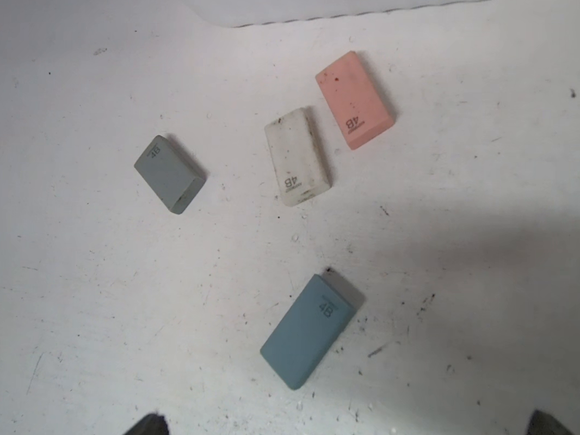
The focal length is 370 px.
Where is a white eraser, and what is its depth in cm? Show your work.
Position in the image: (300, 171)
Edges: (282, 116), (308, 199)
Span in the image = √((308 - 282)² + (199 - 116)²) = 87 px
Actual span ≈ 4.6 cm
Distance = focal length · actual span / span in the image = 370 · 4.6 / 87 = 19.6 cm
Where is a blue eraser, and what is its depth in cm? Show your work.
Position in the image: (311, 326)
Edges: (277, 373), (336, 291)
Span in the image = √((336 - 277)² + (373 - 291)²) = 101 px
Actual span ≈ 4.5 cm
Distance = focal length · actual span / span in the image = 370 · 4.5 / 101 = 16.5 cm
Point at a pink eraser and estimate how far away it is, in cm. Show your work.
Position in the image: (362, 117)
Edges: (332, 63), (374, 137)
Span in the image = √((374 - 332)² + (137 - 63)²) = 85 px
Actual span ≈ 4.6 cm
Distance = focal length · actual span / span in the image = 370 · 4.6 / 85 = 20.0 cm
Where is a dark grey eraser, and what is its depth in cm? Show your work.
Position in the image: (173, 176)
Edges: (152, 189), (187, 157)
Span in the image = √((187 - 152)² + (189 - 157)²) = 47 px
Actual span ≈ 2.8 cm
Distance = focal length · actual span / span in the image = 370 · 2.8 / 47 = 22.0 cm
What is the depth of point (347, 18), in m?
0.21
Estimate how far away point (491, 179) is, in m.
0.17
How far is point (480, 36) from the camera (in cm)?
18.3
